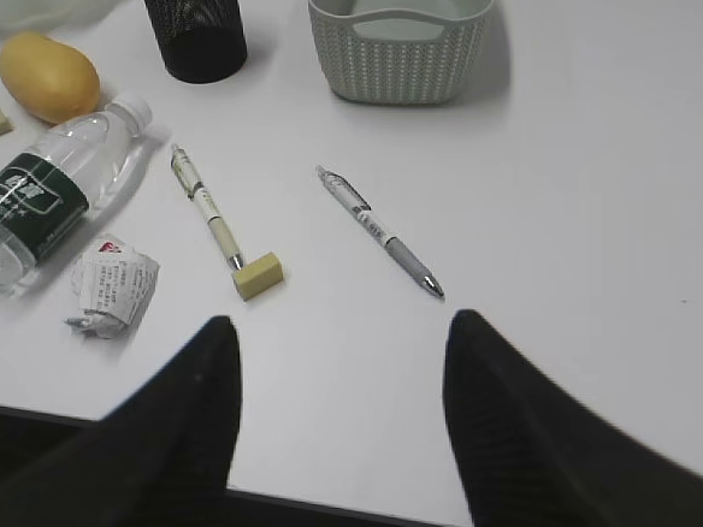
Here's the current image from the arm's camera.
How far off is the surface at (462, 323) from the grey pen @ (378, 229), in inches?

12.1 inches

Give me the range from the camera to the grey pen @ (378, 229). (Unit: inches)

16.4 inches

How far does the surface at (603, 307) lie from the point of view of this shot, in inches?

15.2 inches

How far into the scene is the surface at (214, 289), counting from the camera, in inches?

15.8 inches

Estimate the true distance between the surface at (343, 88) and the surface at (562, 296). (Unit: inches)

9.6 inches

